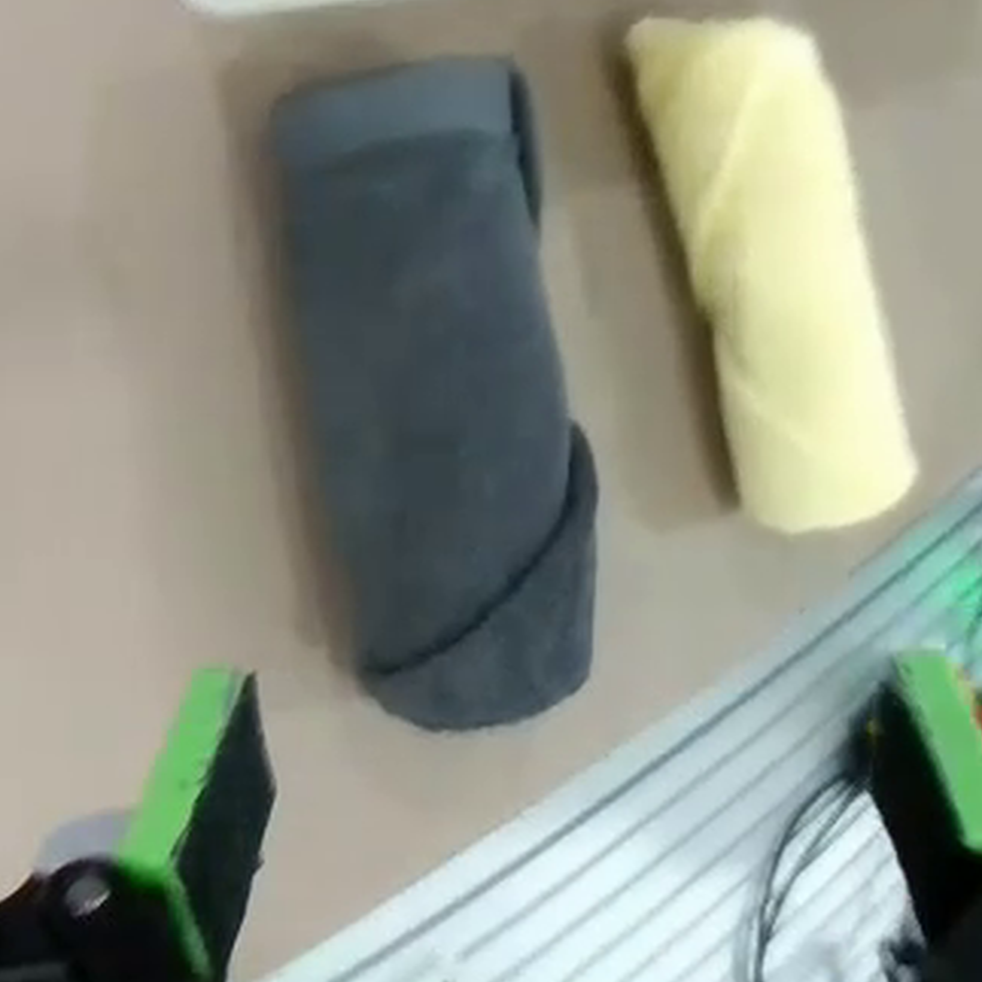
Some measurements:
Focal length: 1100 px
(1) Which side edge of the image, right or left, would the yellow towel at (734, 92) reach first if pushed sideways along the shortest route out?
Solution: Right.
(2) To tow the yellow towel at (734, 92) further from the centre of the photo, which side of it should the rope be tied to, right or left?
Solution: Right.
